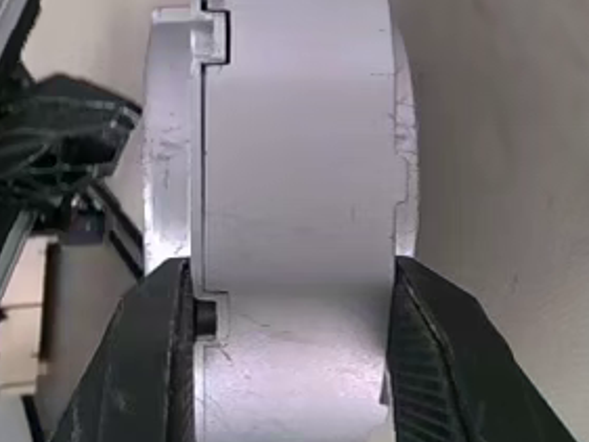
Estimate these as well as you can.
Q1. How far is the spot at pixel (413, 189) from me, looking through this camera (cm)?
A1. 9.7 centimetres.

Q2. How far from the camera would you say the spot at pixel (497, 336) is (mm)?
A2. 85 millimetres.

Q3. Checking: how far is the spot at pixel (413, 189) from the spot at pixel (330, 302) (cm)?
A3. 1.6 centimetres.

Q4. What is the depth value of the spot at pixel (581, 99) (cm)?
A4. 12.8 centimetres.

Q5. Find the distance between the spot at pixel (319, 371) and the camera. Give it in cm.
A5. 10.0 centimetres.

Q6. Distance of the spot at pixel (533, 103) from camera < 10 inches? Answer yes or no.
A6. Yes.

